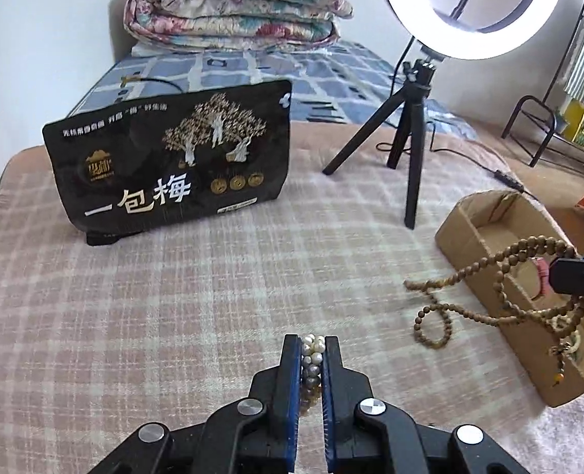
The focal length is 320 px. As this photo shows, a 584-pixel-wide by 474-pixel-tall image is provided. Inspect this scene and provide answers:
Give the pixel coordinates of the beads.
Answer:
(503, 270)

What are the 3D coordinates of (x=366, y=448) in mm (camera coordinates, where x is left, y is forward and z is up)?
(-18, 63, -51)

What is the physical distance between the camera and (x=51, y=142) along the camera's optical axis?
0.204m

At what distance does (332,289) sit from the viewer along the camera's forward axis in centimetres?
29.2

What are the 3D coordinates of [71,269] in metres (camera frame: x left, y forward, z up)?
(0.225, 0.265, -0.027)

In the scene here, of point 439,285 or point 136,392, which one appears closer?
point 136,392

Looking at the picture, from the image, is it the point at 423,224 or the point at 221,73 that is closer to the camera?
the point at 423,224

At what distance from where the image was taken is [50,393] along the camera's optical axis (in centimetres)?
17.9

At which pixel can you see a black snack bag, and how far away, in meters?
[174, 162], 0.281 meters

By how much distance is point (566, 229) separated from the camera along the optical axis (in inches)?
42.53

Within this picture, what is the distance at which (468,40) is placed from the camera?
249 mm

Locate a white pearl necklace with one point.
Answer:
[311, 372]

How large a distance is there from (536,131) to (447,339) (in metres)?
2.512

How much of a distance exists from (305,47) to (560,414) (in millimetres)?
1166

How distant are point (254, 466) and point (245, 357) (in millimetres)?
181

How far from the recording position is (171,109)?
0.796ft

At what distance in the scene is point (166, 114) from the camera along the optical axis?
244 millimetres

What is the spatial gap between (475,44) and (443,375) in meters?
0.342

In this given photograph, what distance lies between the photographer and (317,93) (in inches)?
27.36

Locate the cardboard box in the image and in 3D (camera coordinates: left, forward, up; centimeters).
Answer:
(472, 244), at (-18.7, 29.1, -0.5)

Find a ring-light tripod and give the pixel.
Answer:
(405, 126)

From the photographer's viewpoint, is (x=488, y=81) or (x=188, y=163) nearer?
(x=188, y=163)
